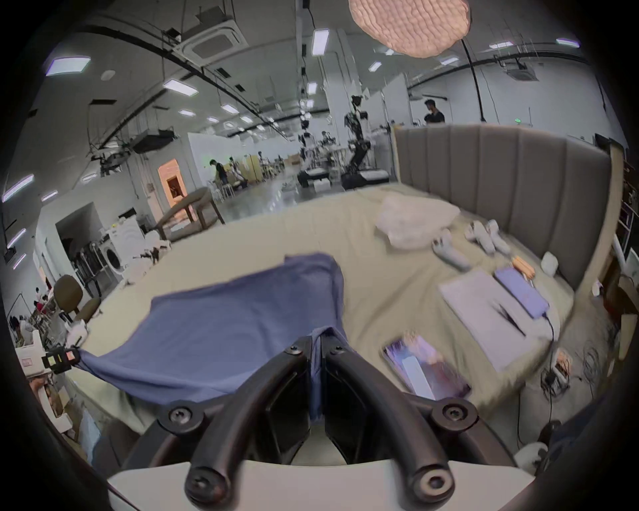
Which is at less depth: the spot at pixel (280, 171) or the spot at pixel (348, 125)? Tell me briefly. The nearer one is the spot at pixel (348, 125).
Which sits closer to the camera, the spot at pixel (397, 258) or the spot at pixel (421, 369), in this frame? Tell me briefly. The spot at pixel (421, 369), I think.
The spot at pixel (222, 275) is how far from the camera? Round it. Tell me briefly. I'd estimate 56 cm.
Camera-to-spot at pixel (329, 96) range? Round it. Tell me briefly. The camera is 457 cm from the spot at pixel (329, 96).
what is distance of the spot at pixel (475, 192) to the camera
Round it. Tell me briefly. Looks like 52 cm.
